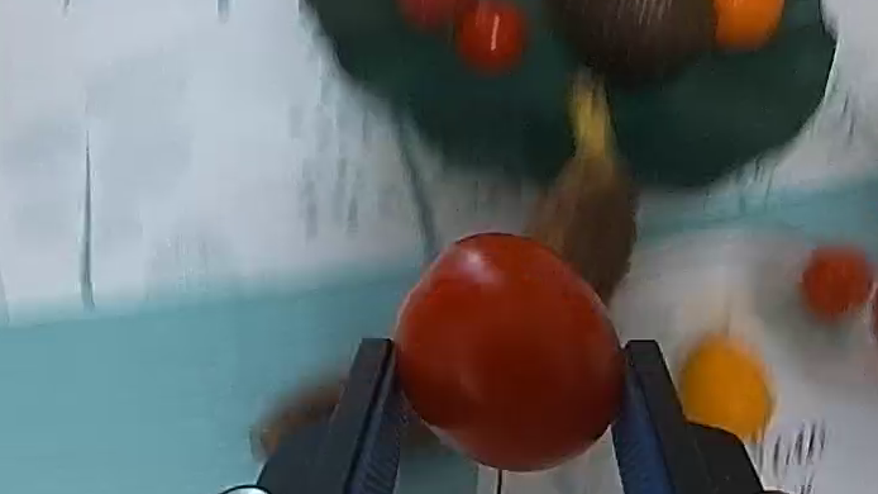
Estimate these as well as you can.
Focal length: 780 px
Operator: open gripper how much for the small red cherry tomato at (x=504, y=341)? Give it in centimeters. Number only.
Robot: 3.5
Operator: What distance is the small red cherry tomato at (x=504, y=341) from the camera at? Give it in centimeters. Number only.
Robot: 10.5
